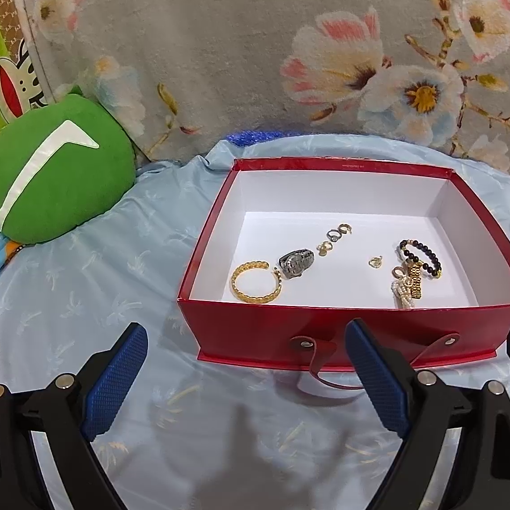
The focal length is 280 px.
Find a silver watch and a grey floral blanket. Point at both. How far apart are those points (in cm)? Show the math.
Silver watch: at (297, 262), depth: about 31.2 cm
Grey floral blanket: at (288, 45), depth: about 35.6 cm
Offset across the image: about 34.3 cm
Depth offset = 35.6 - 31.2 = 4.4 cm
Straight-line distance = sqrt(offset across the image^2 + depth offset^2) = sqrt(34.3^2 + 4.4^2) = 34.6 cm
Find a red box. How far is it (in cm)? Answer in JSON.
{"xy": [326, 323], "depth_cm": 17.9}
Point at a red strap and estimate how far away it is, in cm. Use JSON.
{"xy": [322, 358], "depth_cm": 18.2}
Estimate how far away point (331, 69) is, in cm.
37.6
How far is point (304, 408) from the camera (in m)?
0.201
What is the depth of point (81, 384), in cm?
6.7
